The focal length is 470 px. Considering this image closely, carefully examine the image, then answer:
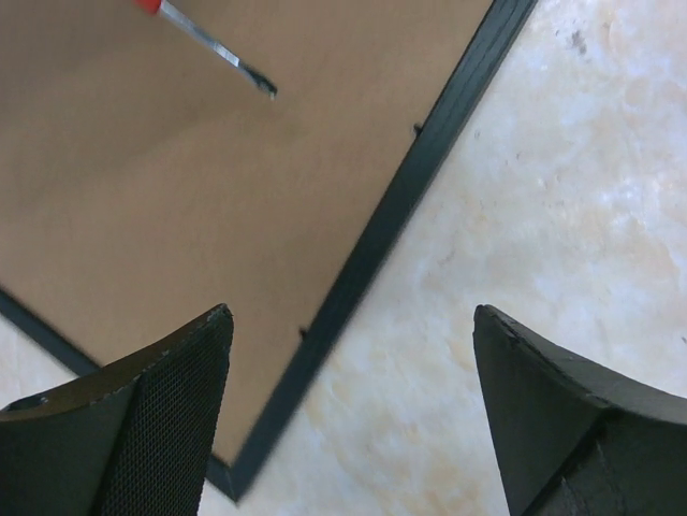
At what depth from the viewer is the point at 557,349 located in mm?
104

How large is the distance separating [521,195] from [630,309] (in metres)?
0.07

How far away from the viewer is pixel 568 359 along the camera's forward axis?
98 millimetres

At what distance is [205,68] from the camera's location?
26.3cm

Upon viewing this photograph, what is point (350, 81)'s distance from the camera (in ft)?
0.79

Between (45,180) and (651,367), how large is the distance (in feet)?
1.21

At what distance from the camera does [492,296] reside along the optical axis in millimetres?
232

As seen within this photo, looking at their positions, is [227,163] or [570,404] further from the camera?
[227,163]

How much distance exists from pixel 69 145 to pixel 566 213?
0.30 meters

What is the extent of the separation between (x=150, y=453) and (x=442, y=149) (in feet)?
0.62

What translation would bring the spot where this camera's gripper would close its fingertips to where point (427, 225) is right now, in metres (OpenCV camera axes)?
(0.040, -0.036, 0.090)

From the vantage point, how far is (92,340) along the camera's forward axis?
310mm

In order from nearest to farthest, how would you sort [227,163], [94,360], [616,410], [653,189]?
[616,410] → [653,189] → [227,163] → [94,360]

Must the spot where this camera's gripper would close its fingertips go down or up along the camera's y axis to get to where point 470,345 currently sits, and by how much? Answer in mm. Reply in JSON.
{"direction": "down", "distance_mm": 26}

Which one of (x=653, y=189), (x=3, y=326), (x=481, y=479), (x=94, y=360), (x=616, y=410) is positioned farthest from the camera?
(x=3, y=326)

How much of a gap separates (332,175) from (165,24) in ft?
0.43

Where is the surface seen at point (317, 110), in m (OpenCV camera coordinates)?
(-0.014, -0.079, 0.249)

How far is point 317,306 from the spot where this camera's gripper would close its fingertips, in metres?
0.11

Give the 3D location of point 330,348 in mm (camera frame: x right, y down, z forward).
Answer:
(-7, 51, 260)

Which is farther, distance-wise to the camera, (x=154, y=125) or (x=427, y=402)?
(x=154, y=125)

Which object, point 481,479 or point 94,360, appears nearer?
point 481,479

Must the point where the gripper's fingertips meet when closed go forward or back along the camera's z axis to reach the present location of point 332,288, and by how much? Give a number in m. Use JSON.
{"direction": "forward", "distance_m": 0.107}

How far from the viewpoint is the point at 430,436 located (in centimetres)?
24.8

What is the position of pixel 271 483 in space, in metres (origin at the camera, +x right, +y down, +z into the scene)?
(-0.043, 0.135, 0.279)

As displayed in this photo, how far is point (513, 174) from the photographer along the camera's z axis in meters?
0.23

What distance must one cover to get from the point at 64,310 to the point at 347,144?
223mm

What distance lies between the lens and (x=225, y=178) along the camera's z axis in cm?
27.0
